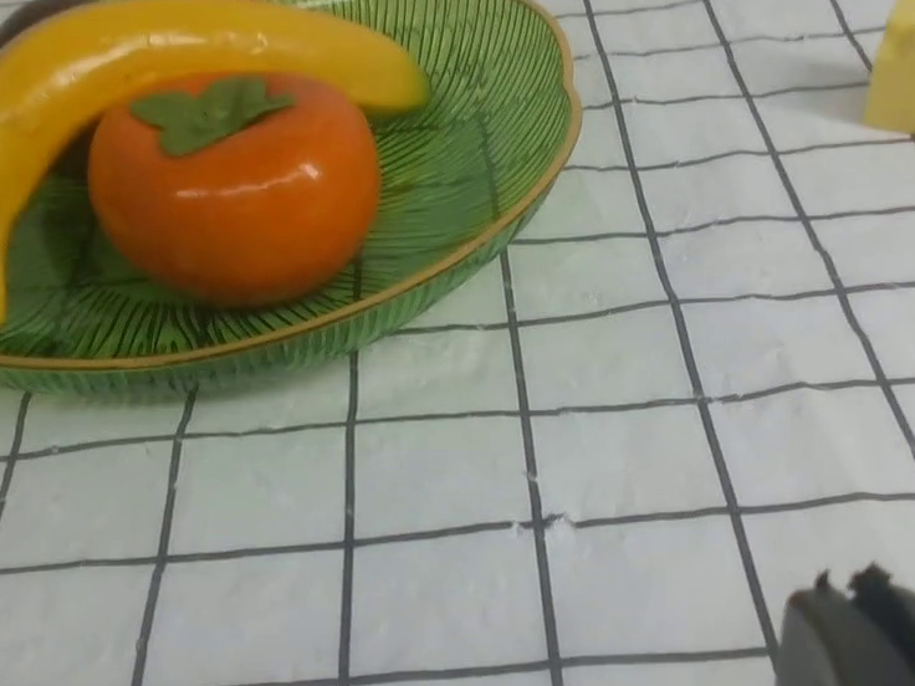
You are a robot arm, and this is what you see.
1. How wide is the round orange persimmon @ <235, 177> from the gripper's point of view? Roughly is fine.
Around 3 inches, I'd say.
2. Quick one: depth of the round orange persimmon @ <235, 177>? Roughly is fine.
That's 13 inches.
